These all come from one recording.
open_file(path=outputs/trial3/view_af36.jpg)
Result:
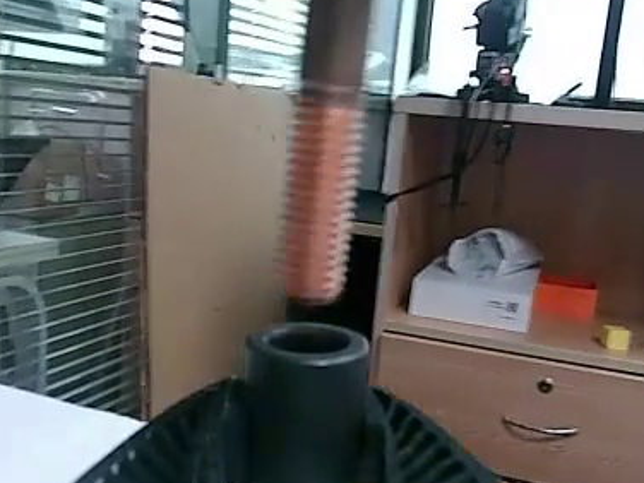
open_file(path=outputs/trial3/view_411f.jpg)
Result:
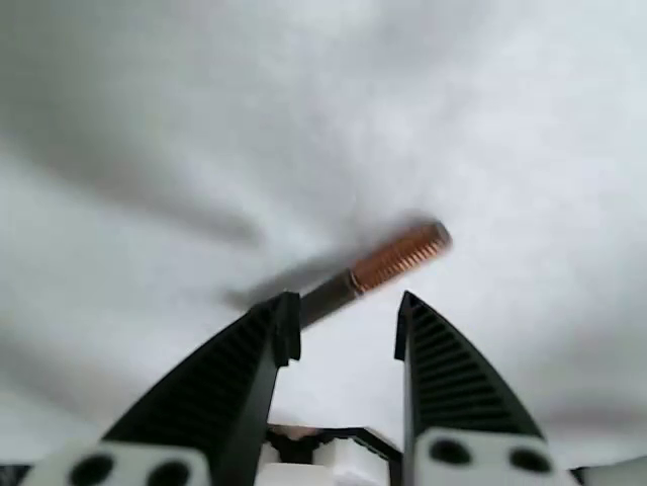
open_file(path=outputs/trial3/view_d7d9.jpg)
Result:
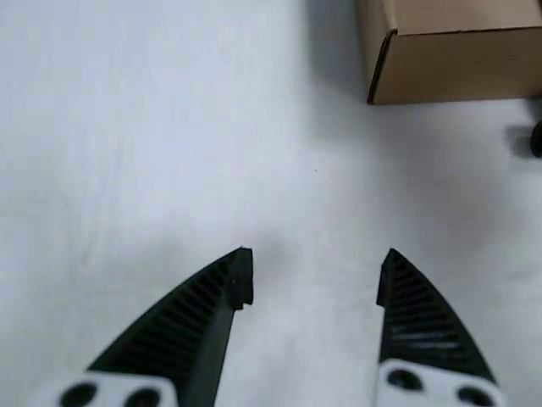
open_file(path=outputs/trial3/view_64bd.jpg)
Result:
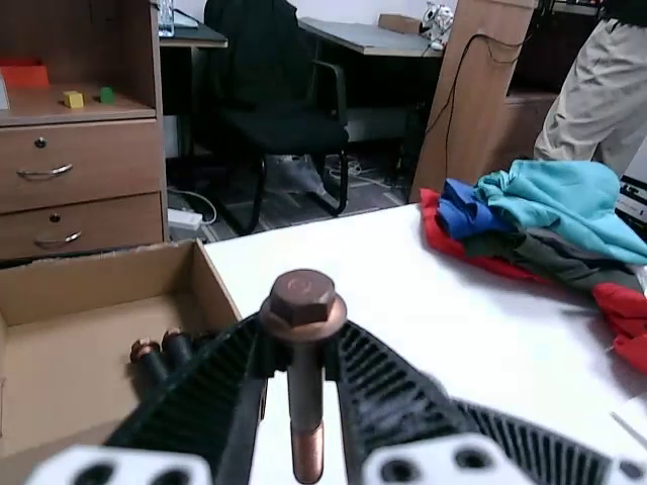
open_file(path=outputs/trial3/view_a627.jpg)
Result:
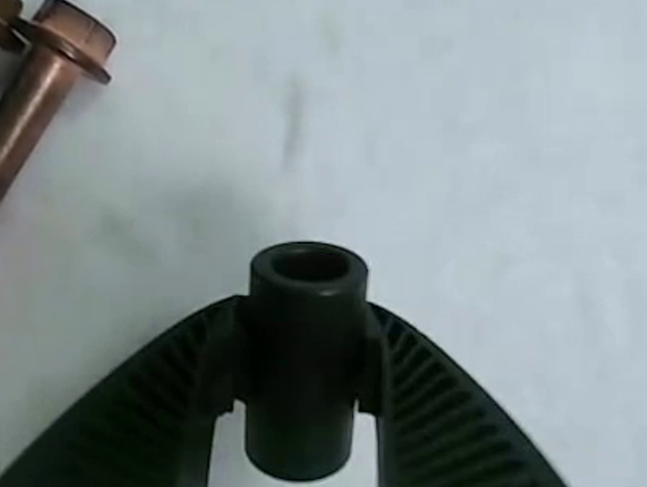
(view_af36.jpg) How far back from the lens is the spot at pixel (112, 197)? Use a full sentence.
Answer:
The distance between the lens and the spot at pixel (112, 197) is 4.3 feet.
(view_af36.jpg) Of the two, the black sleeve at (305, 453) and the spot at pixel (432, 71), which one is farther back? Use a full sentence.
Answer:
Comparing how far the black sleeve at (305, 453) and the spot at pixel (432, 71) are from the camera, the farther is the spot at pixel (432, 71).
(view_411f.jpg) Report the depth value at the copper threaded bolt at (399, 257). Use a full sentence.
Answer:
The camera is separated from the copper threaded bolt at (399, 257) by 0.4 feet.
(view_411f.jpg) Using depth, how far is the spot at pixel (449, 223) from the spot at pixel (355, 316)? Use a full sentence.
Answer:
The straight-line distance between the spot at pixel (449, 223) and the spot at pixel (355, 316) is 0.2 feet.
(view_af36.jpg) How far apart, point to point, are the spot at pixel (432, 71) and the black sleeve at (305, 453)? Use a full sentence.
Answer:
The spot at pixel (432, 71) and the black sleeve at (305, 453) sit about 7.9 feet from each other.
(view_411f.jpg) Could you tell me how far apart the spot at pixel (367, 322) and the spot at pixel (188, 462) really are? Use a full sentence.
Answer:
As the crow flies, the spot at pixel (367, 322) to the spot at pixel (188, 462) is 0.3 feet.
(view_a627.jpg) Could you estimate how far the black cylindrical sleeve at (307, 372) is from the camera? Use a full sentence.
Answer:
The estimated depth of the black cylindrical sleeve at (307, 372) from the camera is 0.4 feet.
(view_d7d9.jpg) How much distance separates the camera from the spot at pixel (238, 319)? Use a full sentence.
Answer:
Looking through the camera, the spot at pixel (238, 319) is about 0.5 feet away.
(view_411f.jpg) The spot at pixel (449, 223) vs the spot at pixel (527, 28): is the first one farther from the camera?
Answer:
yes
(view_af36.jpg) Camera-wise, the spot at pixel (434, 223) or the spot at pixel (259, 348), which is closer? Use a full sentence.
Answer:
In the comparison between the spot at pixel (434, 223) and the spot at pixel (259, 348), the closer to the camera is the spot at pixel (259, 348).
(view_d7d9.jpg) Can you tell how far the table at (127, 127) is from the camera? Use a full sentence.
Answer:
The camera is separated from the table at (127, 127) by 0.7 feet.
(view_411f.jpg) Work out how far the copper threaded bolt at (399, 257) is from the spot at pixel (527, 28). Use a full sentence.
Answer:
The vector from the copper threaded bolt at (399, 257) to the spot at pixel (527, 28) has a length of 0.2 feet.
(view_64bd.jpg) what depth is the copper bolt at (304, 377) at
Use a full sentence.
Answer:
The distance from the camera to the copper bolt at (304, 377) comes out to 0.4 feet.
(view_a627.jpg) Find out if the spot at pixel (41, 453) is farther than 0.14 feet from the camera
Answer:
yes
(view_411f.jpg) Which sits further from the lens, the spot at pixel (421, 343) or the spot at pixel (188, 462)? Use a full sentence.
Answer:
Of the spot at pixel (188, 462) and the spot at pixel (421, 343), the one farther from the camera is the spot at pixel (421, 343).
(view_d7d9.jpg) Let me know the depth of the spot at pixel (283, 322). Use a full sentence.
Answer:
Relative to the camera, the spot at pixel (283, 322) sits at a depth of 0.5 feet.
